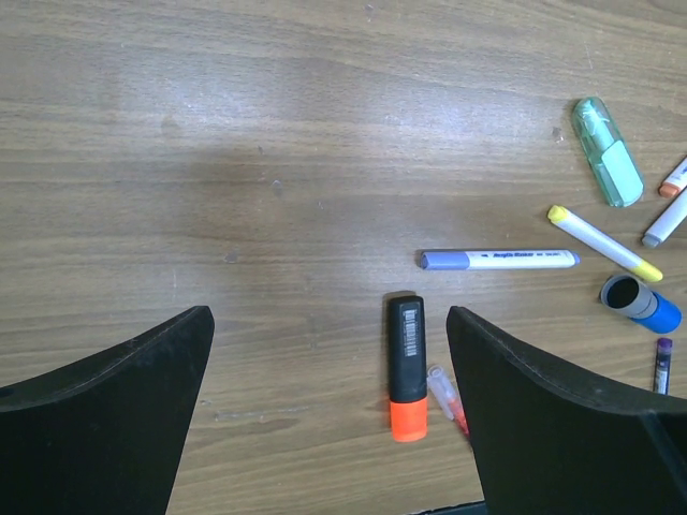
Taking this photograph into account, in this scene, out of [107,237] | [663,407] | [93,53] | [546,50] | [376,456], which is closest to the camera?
[663,407]

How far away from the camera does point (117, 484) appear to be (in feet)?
0.291

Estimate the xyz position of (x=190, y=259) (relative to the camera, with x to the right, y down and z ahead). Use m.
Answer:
(-0.091, -0.002, 0.244)

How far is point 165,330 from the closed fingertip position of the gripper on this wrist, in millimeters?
55

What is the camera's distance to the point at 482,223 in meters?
0.289

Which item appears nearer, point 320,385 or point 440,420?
point 320,385

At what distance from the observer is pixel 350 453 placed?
12.22 inches

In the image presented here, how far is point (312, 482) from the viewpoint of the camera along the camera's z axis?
1.012 feet

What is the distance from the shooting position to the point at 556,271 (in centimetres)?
31.7

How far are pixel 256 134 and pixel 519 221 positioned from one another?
188 millimetres

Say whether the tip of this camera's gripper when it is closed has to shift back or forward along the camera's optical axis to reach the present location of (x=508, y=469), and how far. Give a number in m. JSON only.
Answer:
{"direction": "back", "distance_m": 0.053}

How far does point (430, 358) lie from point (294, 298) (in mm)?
113

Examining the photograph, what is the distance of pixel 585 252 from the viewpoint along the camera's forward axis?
0.319 m

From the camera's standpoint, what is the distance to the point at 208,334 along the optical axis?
14.7cm

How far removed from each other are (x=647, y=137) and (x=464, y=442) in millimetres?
271

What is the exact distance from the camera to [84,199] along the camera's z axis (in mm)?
221

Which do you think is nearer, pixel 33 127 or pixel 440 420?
pixel 33 127

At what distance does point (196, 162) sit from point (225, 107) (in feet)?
0.111

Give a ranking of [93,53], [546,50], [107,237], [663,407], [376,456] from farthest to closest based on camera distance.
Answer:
[376,456], [546,50], [107,237], [93,53], [663,407]

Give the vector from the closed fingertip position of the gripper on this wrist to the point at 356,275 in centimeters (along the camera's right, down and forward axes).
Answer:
(1.3, -1.1, 12.5)

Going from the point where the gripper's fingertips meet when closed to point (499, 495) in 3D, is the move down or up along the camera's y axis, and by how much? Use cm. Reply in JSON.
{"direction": "down", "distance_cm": 3.8}

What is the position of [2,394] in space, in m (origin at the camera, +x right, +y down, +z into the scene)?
(-0.061, 0.024, 0.074)

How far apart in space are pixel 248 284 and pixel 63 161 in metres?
0.116

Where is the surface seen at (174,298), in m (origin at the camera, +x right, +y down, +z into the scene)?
(-0.101, 0.021, 0.247)

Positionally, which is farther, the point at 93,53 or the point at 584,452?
the point at 93,53

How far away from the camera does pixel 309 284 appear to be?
0.267 metres

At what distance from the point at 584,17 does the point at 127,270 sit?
12.75 inches
